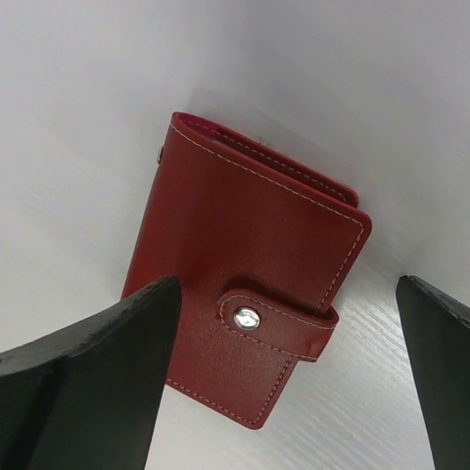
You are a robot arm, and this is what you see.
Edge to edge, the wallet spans three inches.
